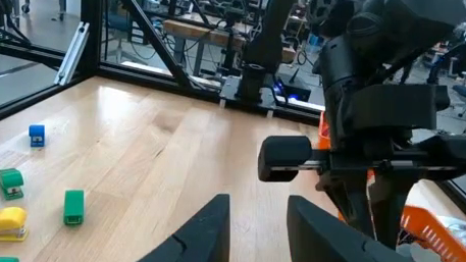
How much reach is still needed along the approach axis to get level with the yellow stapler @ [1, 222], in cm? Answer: approximately 13.7 centimetres
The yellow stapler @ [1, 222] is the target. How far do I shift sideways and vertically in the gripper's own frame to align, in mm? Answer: left by 200 millimetres, down by 92 millimetres
